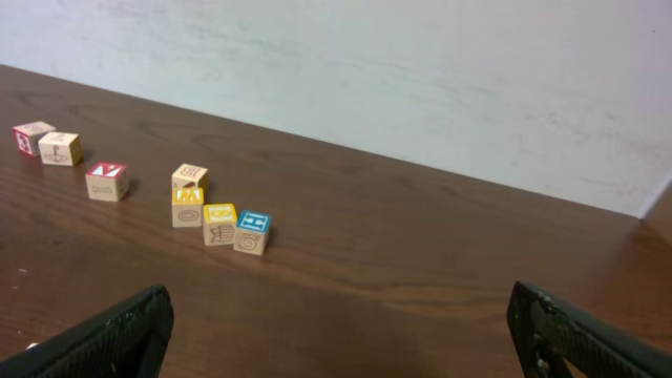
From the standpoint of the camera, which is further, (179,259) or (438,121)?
(438,121)

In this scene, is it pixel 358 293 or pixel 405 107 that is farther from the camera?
pixel 405 107

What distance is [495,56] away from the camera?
514 mm

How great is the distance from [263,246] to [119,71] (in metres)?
0.477

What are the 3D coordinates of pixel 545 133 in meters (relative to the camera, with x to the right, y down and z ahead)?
(0.354, -0.089, 0.563)

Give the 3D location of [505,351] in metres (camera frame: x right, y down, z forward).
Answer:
(0.155, 0.147, 0.302)

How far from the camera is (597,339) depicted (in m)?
0.064

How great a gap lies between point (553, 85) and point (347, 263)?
43.9 centimetres

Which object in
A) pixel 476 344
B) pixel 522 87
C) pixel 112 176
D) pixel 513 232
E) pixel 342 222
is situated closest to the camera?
pixel 476 344

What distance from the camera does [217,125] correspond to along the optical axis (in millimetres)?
577

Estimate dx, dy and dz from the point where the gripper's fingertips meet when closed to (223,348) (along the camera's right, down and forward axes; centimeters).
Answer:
(-8.1, 8.4, 15.6)

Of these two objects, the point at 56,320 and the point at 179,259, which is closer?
the point at 56,320

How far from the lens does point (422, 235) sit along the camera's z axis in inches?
16.84

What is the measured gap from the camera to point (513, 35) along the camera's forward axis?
1.633 ft

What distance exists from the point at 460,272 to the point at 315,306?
179 millimetres

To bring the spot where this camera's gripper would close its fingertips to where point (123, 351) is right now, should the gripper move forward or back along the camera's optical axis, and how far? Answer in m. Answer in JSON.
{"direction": "back", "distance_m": 0.019}

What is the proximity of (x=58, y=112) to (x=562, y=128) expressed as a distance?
78.4 centimetres

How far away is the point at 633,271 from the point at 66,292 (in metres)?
0.650

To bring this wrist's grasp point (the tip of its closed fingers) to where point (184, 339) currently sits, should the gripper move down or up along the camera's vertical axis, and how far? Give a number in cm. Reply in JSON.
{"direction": "down", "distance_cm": 7.8}

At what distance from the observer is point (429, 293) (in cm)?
34.4

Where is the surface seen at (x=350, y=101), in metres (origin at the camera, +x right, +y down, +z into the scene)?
(0.029, -0.144, 0.571)

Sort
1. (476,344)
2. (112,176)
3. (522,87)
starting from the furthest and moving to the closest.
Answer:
(522,87) > (112,176) > (476,344)

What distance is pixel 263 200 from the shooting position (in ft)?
1.376

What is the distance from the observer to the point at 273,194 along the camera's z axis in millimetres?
435

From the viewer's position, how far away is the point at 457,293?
352 mm

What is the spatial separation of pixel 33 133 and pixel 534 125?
2.290 feet

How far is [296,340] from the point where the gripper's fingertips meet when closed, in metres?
0.197
